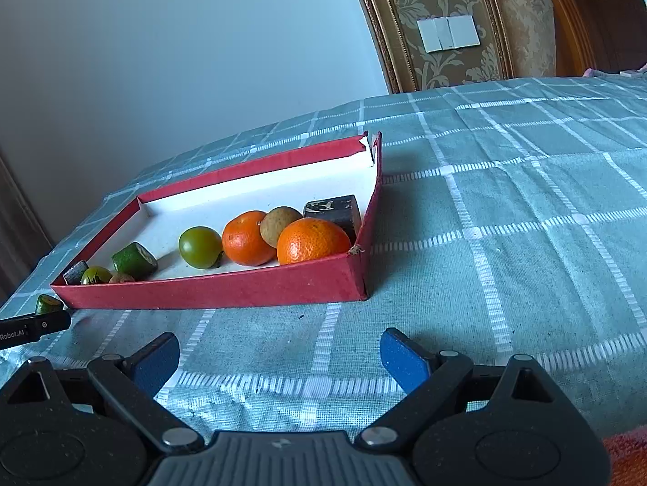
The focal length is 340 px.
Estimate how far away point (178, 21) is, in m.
0.721
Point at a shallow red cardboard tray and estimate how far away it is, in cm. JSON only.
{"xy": [335, 277], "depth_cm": 18.4}
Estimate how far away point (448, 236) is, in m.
0.205
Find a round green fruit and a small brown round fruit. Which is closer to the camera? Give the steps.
Round green fruit: at (199, 244), depth ≈ 26.3 cm
Small brown round fruit: at (279, 217), depth ≈ 22.4 cm
Comparison: 22.4 < 26.3
Answer: small brown round fruit
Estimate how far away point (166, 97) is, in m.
0.837
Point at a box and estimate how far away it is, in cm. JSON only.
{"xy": [343, 166], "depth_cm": 33.1}
